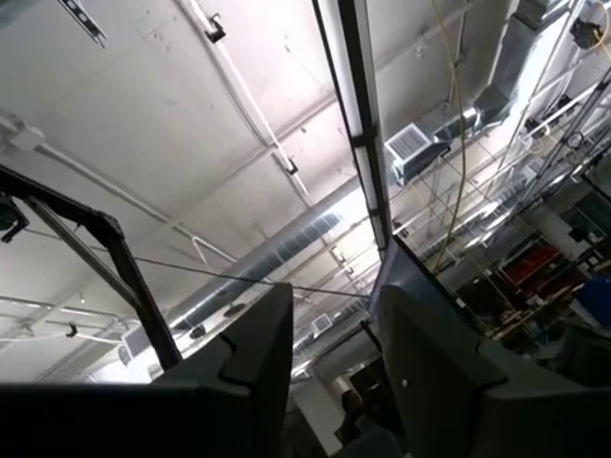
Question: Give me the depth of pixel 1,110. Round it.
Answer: 203 cm.

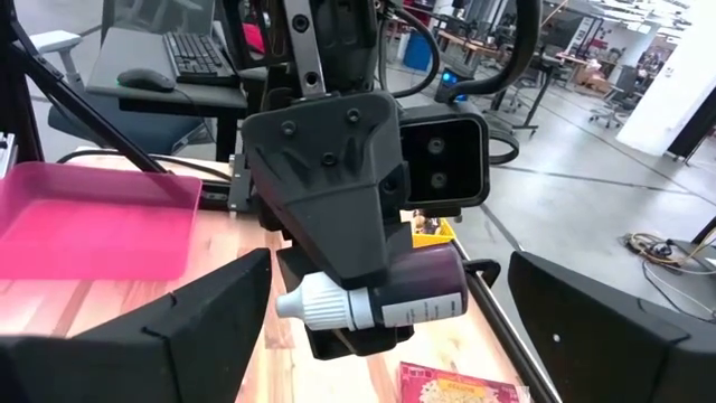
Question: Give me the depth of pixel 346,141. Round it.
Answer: 14 cm.

